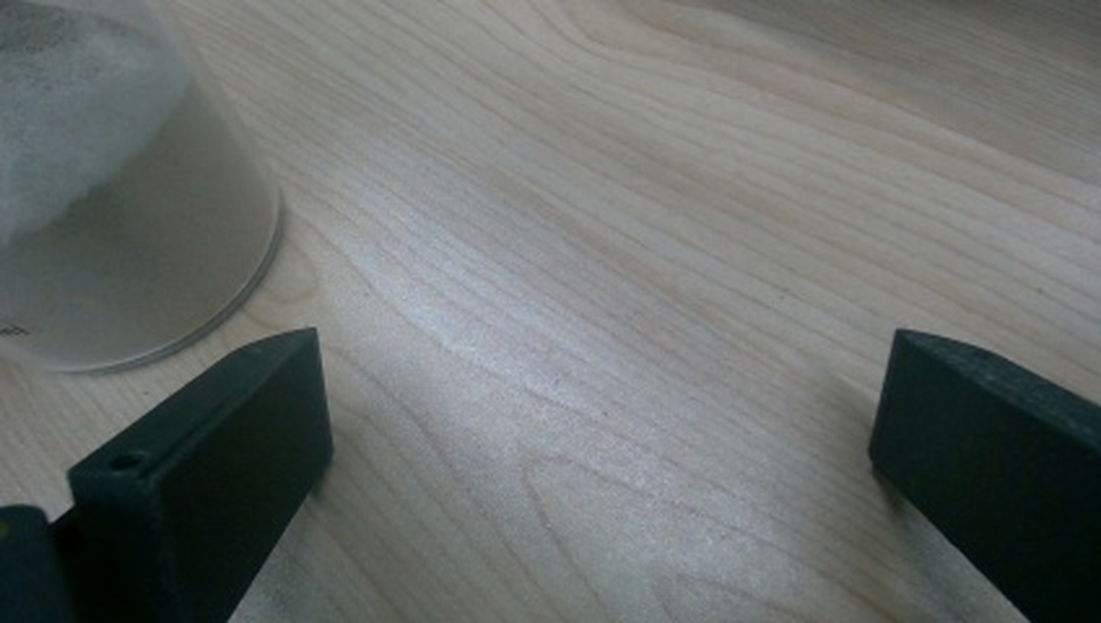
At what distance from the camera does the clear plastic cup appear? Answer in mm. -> 78 mm
